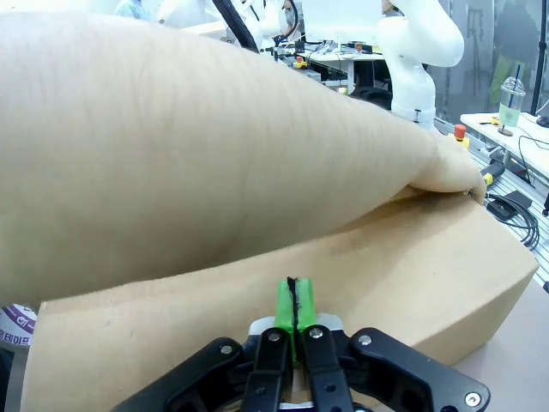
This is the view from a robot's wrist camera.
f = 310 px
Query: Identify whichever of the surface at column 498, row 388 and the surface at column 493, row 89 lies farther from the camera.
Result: the surface at column 493, row 89
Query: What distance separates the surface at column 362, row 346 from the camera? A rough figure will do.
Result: 10 centimeters
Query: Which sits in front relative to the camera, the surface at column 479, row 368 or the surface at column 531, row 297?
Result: the surface at column 479, row 368
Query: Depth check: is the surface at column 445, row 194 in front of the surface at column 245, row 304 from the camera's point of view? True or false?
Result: false
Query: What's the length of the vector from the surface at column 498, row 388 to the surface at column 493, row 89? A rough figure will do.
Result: 300 centimeters
